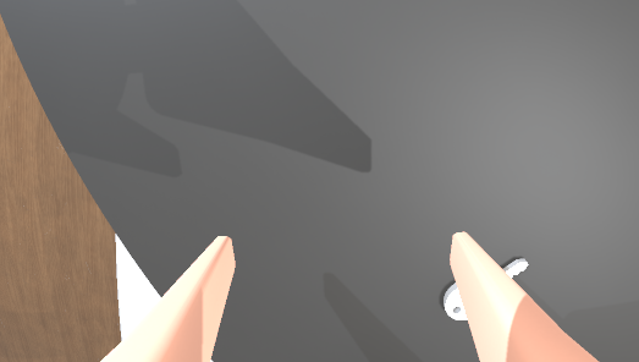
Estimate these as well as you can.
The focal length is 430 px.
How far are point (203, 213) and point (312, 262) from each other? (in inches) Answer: 1.9
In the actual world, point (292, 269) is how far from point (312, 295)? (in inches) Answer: 0.6
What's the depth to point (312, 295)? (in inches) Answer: 7.1
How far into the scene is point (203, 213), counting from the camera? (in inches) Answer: 6.5
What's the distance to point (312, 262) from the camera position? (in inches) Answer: 6.8
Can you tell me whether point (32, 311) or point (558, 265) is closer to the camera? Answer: point (558, 265)
